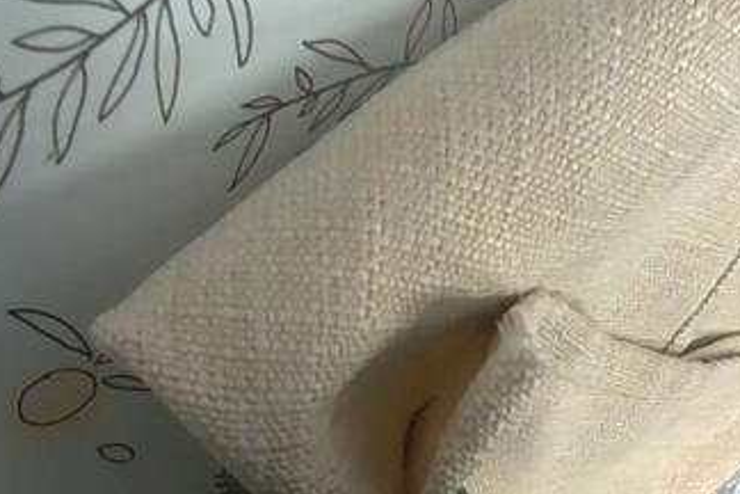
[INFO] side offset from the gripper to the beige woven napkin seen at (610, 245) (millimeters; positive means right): 31
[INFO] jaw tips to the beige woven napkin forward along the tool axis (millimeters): 15
